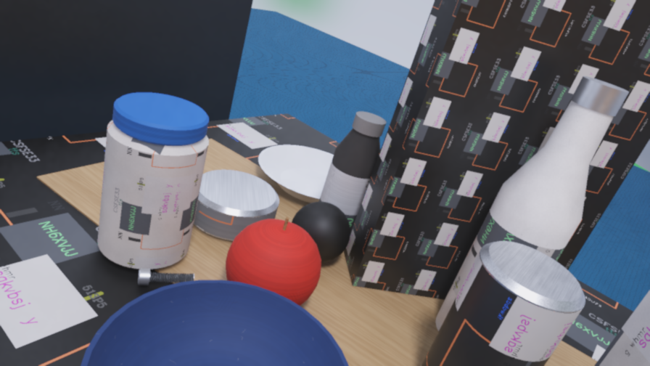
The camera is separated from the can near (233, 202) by 0.432 meters.
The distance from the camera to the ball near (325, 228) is 0.415 meters.
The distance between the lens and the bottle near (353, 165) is 0.445 meters.
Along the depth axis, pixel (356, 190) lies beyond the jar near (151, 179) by 0.126 meters.
